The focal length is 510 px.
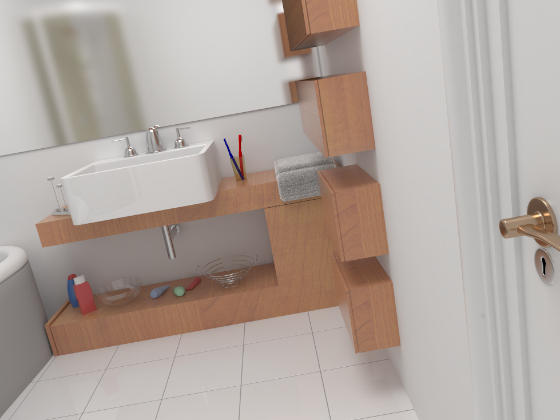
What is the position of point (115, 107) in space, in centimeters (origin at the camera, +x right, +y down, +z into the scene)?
(-87, -54, 269)

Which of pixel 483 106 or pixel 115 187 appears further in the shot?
pixel 115 187

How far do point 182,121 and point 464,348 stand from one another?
203 centimetres

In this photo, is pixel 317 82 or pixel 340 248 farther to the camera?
pixel 340 248

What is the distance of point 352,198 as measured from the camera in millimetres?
1668

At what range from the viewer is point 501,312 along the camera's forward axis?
0.79 metres

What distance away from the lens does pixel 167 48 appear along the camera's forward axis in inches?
103

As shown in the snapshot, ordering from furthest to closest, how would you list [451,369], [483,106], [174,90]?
[174,90]
[451,369]
[483,106]

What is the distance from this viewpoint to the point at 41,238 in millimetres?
2491

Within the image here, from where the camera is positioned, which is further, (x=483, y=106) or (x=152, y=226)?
(x=152, y=226)

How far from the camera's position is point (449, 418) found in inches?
51.4

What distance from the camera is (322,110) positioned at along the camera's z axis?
5.23 ft

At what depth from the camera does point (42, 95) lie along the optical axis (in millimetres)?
2661

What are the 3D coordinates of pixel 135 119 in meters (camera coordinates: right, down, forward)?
(-0.77, -0.48, 2.71)

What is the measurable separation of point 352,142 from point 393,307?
1.96 ft

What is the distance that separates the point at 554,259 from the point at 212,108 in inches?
89.6

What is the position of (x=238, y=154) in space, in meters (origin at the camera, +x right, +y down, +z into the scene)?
(-0.23, -0.30, 2.79)

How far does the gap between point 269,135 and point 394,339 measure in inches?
54.3

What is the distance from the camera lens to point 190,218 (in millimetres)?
2494

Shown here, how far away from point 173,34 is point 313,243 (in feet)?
4.23

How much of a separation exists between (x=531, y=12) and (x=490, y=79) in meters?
0.12

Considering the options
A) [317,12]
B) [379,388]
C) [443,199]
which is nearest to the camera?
[443,199]

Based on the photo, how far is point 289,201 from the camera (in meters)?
2.49
